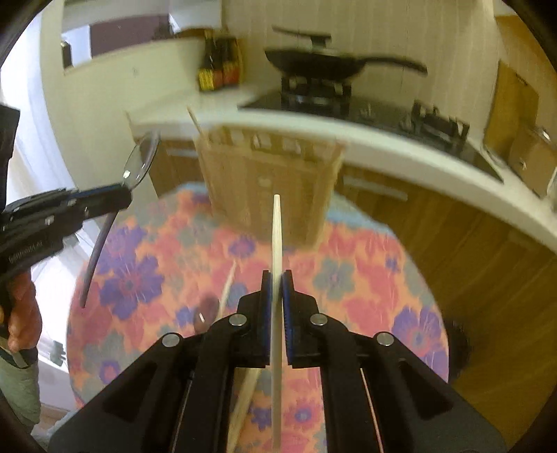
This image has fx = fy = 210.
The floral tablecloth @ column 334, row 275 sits 28.3 cm from the camera.
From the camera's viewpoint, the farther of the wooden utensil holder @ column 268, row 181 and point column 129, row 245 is point column 129, row 245.
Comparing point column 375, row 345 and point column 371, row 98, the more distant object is point column 371, row 98.
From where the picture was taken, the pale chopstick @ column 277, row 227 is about 14.1 cm away.
